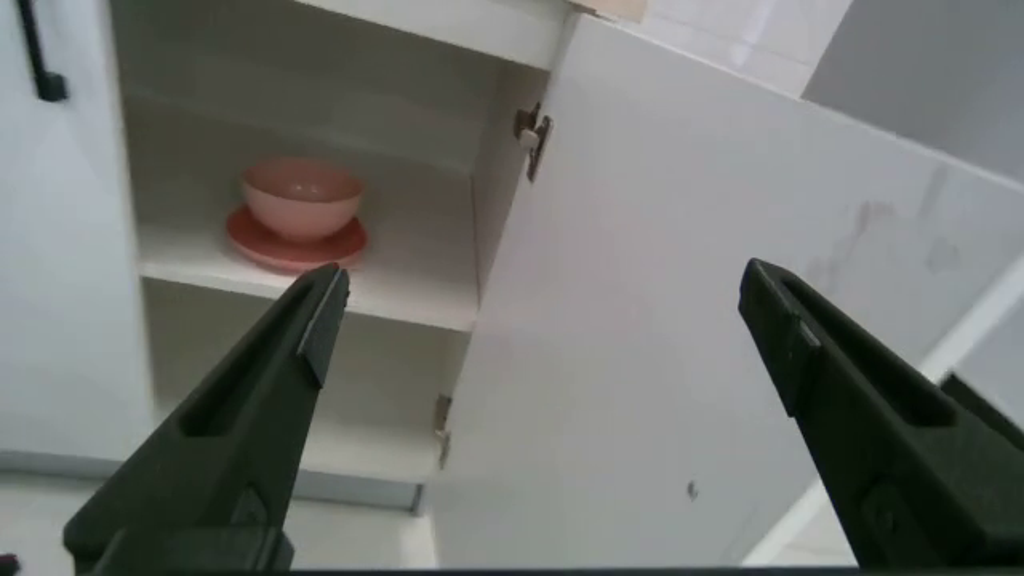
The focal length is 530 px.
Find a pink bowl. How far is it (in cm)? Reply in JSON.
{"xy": [300, 216], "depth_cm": 59.5}
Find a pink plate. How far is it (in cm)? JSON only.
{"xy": [290, 256], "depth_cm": 58.5}
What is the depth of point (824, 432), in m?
0.093
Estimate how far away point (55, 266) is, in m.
0.515
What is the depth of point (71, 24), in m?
0.406
